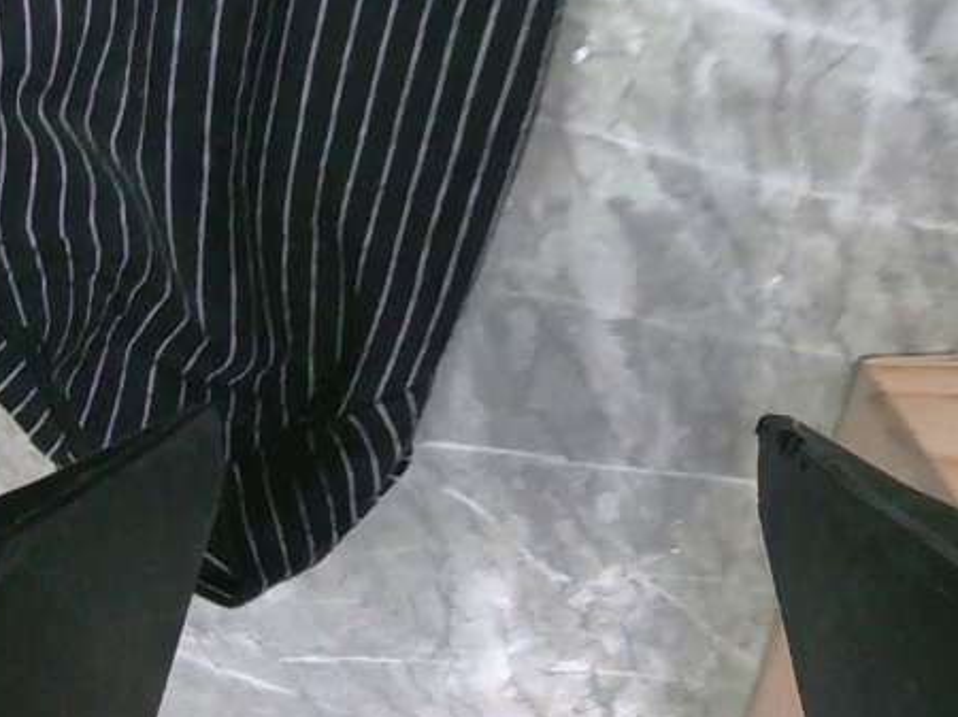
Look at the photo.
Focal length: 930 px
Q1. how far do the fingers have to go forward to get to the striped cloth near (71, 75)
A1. 4.4 centimeters

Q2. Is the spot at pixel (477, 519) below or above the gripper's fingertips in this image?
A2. Below

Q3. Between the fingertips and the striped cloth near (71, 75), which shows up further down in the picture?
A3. The fingertips

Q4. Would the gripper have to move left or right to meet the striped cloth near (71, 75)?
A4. Left

